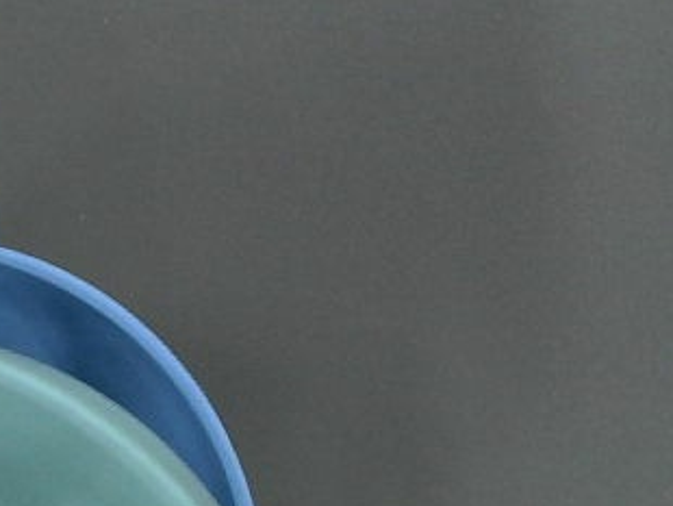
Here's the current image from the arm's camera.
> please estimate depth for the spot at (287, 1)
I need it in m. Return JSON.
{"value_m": 0.244}
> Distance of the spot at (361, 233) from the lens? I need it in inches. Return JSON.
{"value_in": 9.7}
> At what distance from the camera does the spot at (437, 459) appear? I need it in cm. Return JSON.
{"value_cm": 24.6}
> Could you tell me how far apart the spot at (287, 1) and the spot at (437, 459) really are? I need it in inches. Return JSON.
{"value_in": 4.6}
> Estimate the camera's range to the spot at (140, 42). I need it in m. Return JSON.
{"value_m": 0.244}
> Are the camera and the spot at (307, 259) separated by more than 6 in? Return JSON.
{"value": true}
